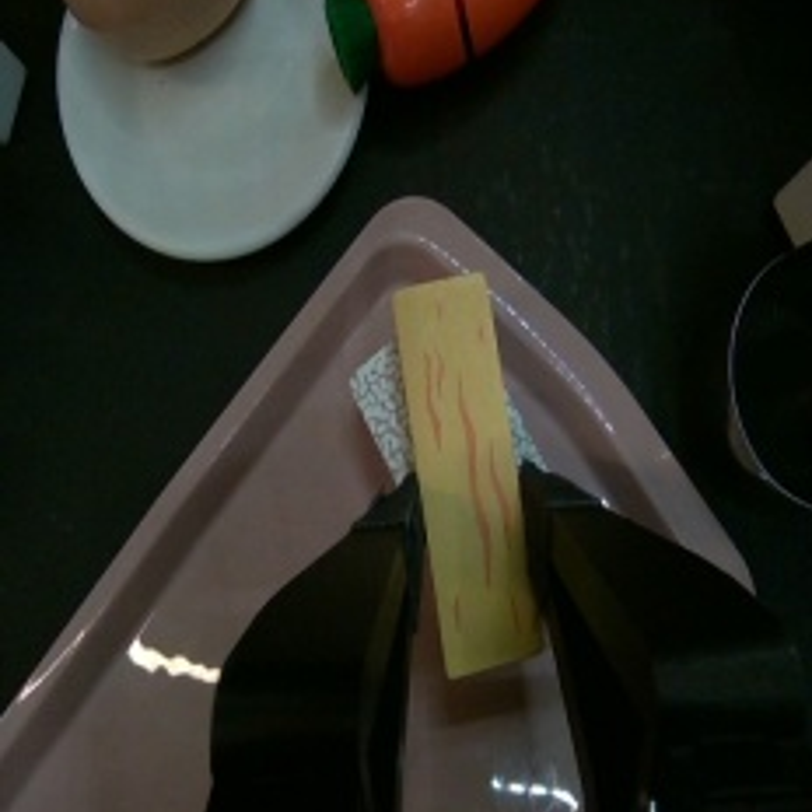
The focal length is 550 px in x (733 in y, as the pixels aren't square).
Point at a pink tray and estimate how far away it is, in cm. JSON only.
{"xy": [211, 516], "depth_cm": 16.9}
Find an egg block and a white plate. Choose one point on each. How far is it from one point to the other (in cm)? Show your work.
Egg block: pixel (460, 446), depth: about 13.8 cm
White plate: pixel (197, 148), depth: about 18.0 cm
Difference in the image plane: about 11.3 cm
Depth difference = 18.0 - 13.8 = 4.2 cm
Total distance = sqrt(difference in the image plane^2 + depth difference^2) = sqrt(11.3^2 + 4.2^2) = 12.1 cm
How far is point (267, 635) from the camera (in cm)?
7.9
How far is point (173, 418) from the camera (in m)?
0.176
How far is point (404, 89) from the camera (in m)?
0.186
